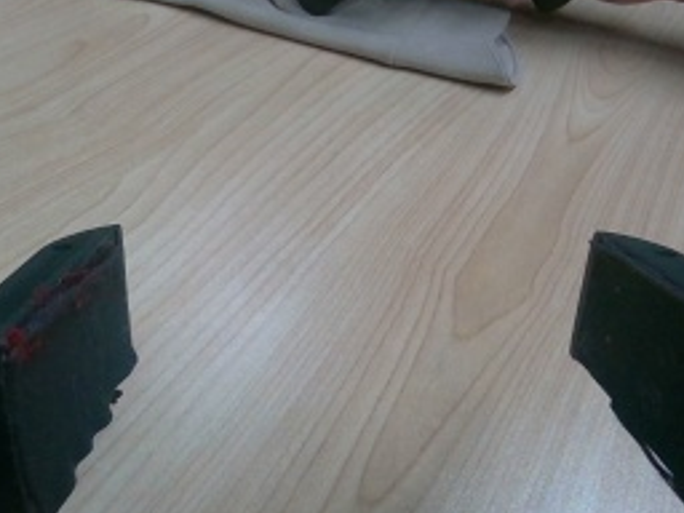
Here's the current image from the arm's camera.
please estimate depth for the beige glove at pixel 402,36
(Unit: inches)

I'd say 11.8 inches.

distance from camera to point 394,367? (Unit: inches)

6.5 inches or so.

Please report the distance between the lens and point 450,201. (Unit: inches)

I'd say 8.6 inches.

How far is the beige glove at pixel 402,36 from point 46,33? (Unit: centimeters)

Estimated: 18.0 centimeters.

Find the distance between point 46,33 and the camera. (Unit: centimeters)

About 27.8 centimeters.

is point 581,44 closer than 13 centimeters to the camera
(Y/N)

N

